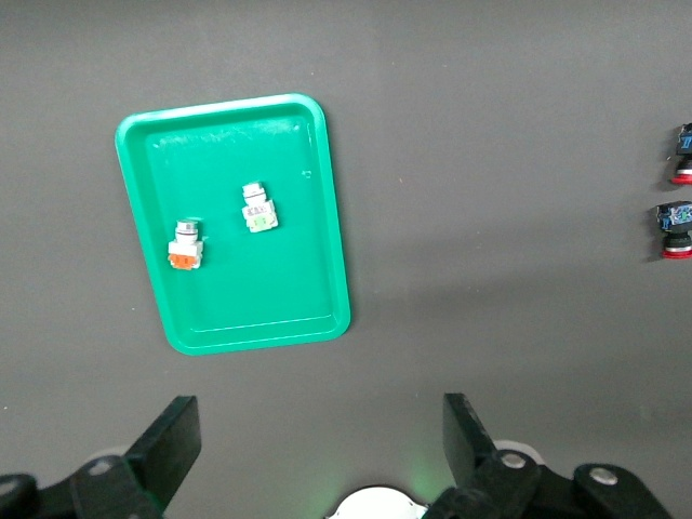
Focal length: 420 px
What is the direct line distance between point (494, 61) and point (71, 114)? [inches] Return JSON.
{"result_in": 21}
How far does the camera sit from point (541, 17)? [inches] Return JSON.
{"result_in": 20}
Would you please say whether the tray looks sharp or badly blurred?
It looks fairly sharp.
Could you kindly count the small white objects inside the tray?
Two.
How far is point (57, 283) located from the green tray seen at (324, 216)? [inches] Return JSON.
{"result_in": 16}
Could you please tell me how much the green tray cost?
Sorry, I can't tell.
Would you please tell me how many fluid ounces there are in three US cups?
Three US cups hold 24 US fluid ounces.
Is point (32, 372) located more distant from the camera compared to point (23, 69)? Return JSON.
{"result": true}
